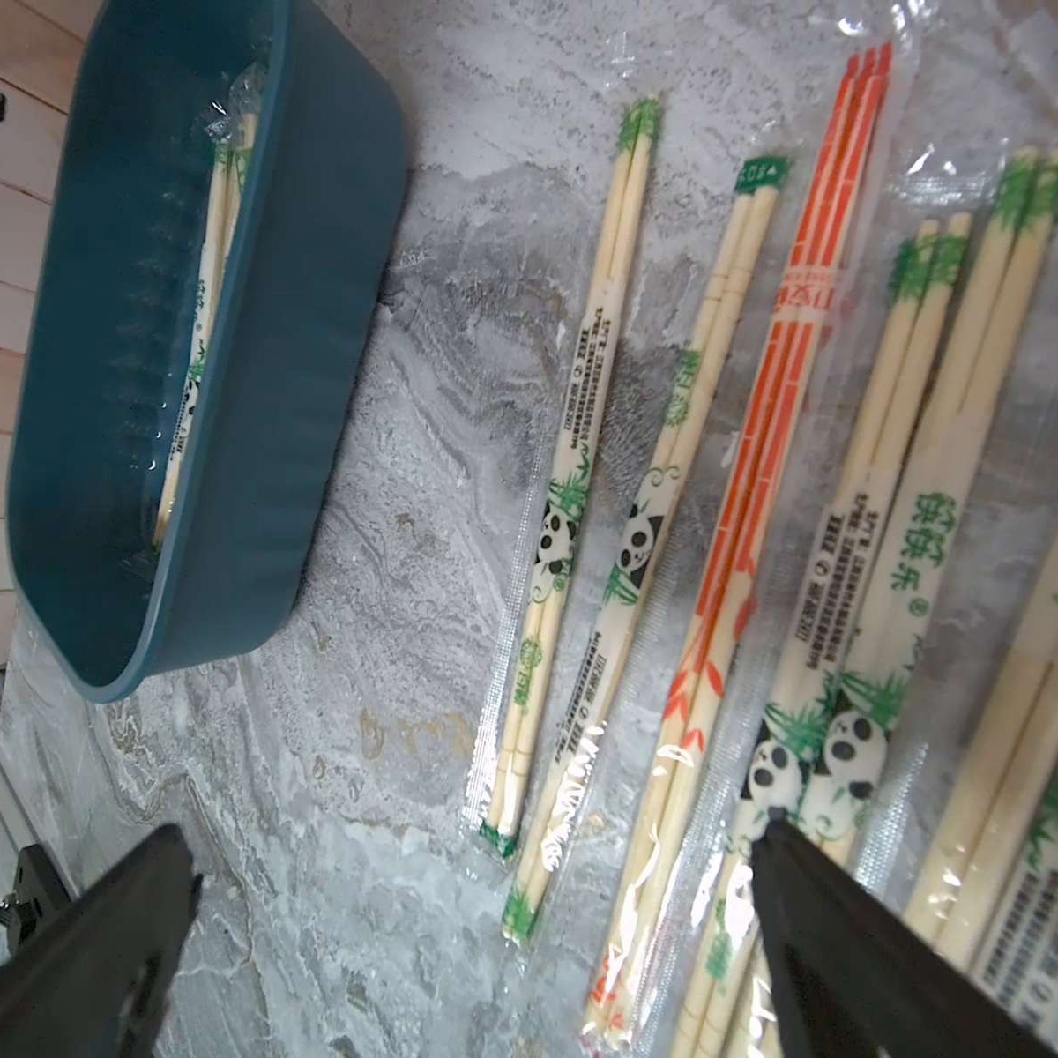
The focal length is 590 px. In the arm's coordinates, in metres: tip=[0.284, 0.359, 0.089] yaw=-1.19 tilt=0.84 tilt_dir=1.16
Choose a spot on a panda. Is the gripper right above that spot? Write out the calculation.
Panda: at (855, 743)
Where the gripper would land: (651, 759)
Offset right in the picture ≈ 0.044 m
Offset up in the picture ≈ 0.010 m
Picture right, in the arm's axes = (cos(yaw), sin(yaw)) = (cos(-1.19), sin(-1.19)) = (0.372, -0.928)
Picture up, in the arm's axes = (-sin(yaw), cos(yaw)) = (0.928, 0.372)
Move = offset right × picture right + offset up × picture up = 0.044 × (0.372, -0.928) + 0.010 × (0.928, 0.372) = (0.026, -0.037) m
Target = tip + move = (0.284, 0.359) + (0.026, -0.037) = (0.310, 0.322) m
Distance to move = √(0.026² + (-0.037)²) = 0.045 m
Lined up (within 0.02 m)? 0.045 ≥ 0.02, so no
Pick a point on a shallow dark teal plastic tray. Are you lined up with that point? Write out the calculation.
Shallow dark teal plastic tray: at (309, 236)
Where the gripper would land: (651, 759)
Offset right in the picture ≈ -0.090 m
Offset up in the picture ≈ 0.139 m
Picture right, in the arm's axes = (cos(yaw), sin(yaw)) = (cos(-1.19), sin(-1.19)) = (0.372, -0.928)
Picture up, in the arm's axes = (-sin(yaw), cos(yaw)) = (0.928, 0.372)
Move = offset right × picture right + offset up × picture up = -0.090 × (0.372, -0.928) + 0.139 × (0.928, 0.372) = (0.096, 0.135) m
Target = tip + move = (0.284, 0.359) + (0.096, 0.135) = (0.380, 0.494) m
Distance to move = √(0.096² + 0.135²) = 0.166 m
Lined up (within 0.02 m)? 0.166 ≥ 0.02, so no
